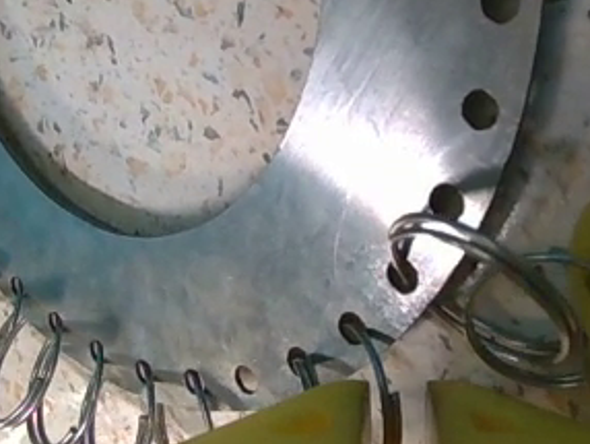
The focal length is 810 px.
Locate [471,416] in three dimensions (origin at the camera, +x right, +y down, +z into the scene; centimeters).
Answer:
(1.8, 1.9, 8.2)

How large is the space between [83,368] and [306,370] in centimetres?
5.6

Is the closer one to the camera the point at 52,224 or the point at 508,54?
the point at 508,54

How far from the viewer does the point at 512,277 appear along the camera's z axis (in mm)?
89

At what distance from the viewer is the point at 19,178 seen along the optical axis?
0.488ft

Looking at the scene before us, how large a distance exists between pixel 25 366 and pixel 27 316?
0.59 inches

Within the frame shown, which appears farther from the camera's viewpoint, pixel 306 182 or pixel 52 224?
pixel 52 224

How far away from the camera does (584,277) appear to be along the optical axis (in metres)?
0.081

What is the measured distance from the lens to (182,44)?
114 mm

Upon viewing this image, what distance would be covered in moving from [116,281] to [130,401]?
23 mm

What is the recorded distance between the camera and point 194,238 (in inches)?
4.84

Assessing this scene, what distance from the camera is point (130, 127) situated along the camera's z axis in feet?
0.416

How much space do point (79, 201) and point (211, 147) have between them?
0.117 feet

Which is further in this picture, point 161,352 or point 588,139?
point 161,352

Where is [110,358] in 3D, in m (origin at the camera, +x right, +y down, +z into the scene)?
(-0.031, 0.023, 0.147)

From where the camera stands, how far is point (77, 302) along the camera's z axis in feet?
0.482

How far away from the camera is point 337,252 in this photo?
0.345 feet

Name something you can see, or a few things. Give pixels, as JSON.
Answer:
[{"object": "keyring", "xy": [553, 345]}]
